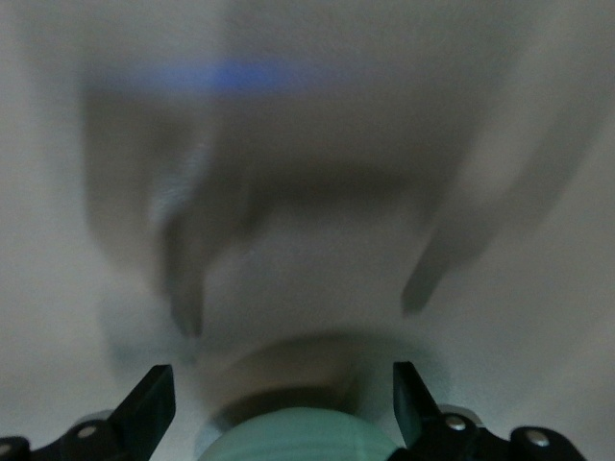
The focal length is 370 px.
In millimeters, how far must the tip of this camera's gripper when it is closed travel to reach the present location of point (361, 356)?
41

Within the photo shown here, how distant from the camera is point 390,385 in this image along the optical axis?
0.653 ft

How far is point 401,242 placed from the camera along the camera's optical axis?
14.2 centimetres

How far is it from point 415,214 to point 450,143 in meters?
0.03

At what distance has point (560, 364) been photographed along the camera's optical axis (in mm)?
202

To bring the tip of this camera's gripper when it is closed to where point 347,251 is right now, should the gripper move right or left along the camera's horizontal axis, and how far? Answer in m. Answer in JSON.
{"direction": "right", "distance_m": 0.025}

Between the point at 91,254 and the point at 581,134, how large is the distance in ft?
0.57

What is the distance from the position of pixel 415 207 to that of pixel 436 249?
0.075 ft

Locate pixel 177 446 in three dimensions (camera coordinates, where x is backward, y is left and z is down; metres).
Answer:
(-0.216, 0.078, 0.126)

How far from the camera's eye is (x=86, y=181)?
0.12 meters

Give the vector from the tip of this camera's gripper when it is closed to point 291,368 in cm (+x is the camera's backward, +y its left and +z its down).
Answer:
(-1.9, -0.2, 0.7)

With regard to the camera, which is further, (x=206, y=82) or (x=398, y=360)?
(x=398, y=360)

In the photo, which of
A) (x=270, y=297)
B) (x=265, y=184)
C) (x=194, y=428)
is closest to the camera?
(x=265, y=184)

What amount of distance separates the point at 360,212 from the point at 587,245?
3.89 inches

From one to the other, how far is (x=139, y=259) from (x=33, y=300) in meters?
0.05

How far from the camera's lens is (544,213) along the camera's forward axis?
140 millimetres

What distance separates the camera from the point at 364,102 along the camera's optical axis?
0.11m

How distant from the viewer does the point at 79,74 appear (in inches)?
3.88

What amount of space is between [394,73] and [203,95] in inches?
2.15

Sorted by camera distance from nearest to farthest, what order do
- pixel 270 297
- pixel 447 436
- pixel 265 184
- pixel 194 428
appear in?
1. pixel 447 436
2. pixel 265 184
3. pixel 270 297
4. pixel 194 428

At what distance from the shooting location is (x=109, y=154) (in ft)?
0.37

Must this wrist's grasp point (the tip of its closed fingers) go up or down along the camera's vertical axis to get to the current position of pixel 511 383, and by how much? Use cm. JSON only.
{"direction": "down", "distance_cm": 2.6}

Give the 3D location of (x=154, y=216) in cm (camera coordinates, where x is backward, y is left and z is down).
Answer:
(-12.6, 5.3, -0.5)

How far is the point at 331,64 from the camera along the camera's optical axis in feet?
0.34

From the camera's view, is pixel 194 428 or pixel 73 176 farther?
pixel 194 428

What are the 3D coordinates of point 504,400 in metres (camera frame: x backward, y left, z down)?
(-0.219, -0.115, 0.100)

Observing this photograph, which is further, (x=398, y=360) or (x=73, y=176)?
(x=398, y=360)
